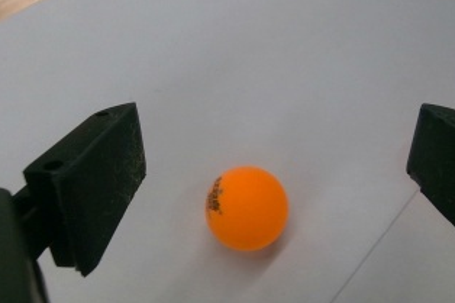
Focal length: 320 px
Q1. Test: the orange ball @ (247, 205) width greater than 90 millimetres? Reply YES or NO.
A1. NO

